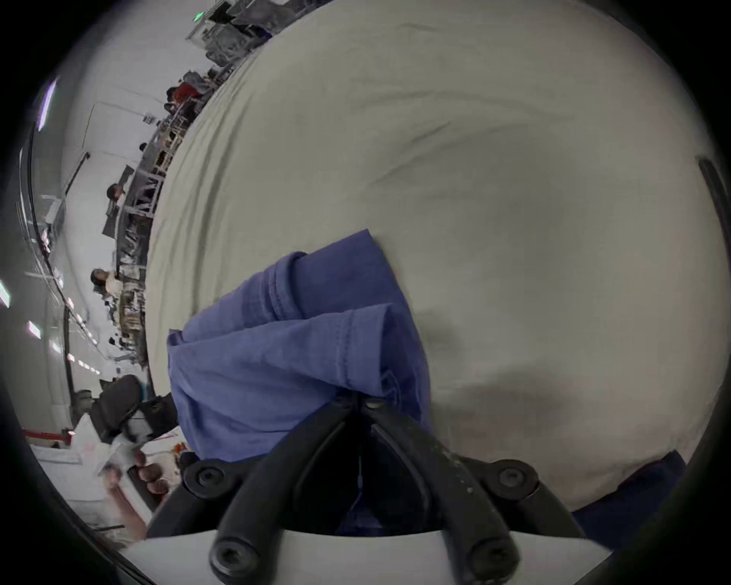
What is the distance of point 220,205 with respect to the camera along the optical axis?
227 millimetres

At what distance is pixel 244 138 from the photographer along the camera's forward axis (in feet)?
0.736

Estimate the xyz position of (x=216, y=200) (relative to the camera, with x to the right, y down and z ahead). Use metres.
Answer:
(-0.206, -0.128, 0.237)

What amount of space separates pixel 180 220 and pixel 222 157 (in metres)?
0.200

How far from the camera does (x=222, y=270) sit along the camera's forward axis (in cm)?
20.7

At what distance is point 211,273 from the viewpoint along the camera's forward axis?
221 millimetres

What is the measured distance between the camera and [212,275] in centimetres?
22.0

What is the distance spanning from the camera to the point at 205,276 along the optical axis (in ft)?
0.756

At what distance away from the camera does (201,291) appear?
0.768 feet

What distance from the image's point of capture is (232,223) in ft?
0.667

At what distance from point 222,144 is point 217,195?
137 mm

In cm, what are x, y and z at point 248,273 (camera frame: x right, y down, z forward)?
(-10.7, -1.8, 17.9)

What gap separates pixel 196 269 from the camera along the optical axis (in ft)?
0.824

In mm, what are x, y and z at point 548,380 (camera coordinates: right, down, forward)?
(102, 48, 86)
